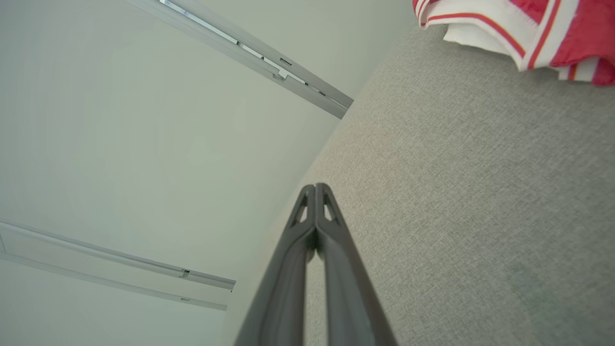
**Let me check the distance from the garment @ 523,29 to point 411,191.**
It's about 139 millimeters.

**How far does the camera sit from point 411,191?**
215 millimeters or so.

**Which has the lower depth value, the garment @ 523,29 or point 305,112?**
Pretty sure it's the garment @ 523,29.

**Depth reading at point 465,226?**
Around 164 millimeters.

**Is the distance from the camera to point 279,179 greater than the distance to point 314,32? (Y/N)**
Y

**From the viewpoint of this shot, is point 423,129 under 100 millimeters away? (Y/N)**
N

**Checking: how far is point 426,226 from my camera right now?**
It's roughly 189 millimeters from the lens.

